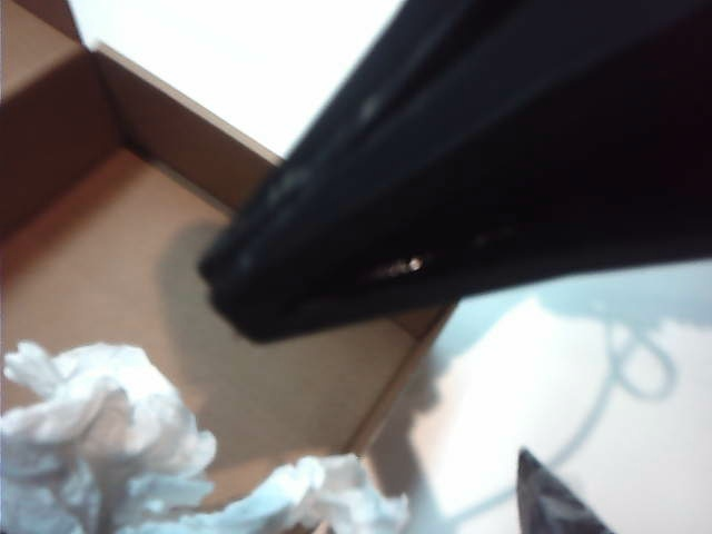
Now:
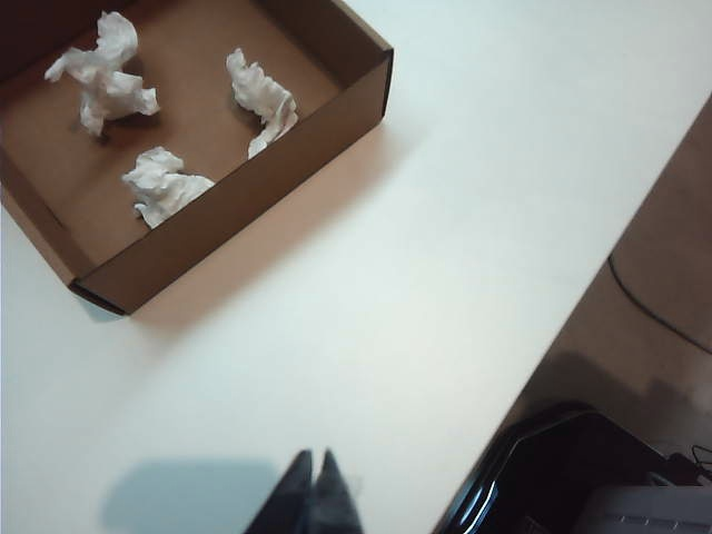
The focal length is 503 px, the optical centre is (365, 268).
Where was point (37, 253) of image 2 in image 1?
out of view
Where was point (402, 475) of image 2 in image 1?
out of view
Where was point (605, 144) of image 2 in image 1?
[694, 307]
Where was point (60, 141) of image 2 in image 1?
out of view
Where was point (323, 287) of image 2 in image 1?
out of view
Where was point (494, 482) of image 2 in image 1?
out of view
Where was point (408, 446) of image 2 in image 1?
out of view
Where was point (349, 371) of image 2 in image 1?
out of view
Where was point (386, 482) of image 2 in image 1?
out of view
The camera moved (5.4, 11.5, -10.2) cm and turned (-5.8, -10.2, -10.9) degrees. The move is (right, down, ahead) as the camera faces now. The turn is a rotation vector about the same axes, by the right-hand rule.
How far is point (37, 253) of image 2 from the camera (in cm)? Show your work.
In image 1: out of view, so can't triangulate
Depth by eye ≈ 29.9 cm
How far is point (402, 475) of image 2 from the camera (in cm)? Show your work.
In image 1: out of view, so can't triangulate
Depth by eye ≈ 27.1 cm
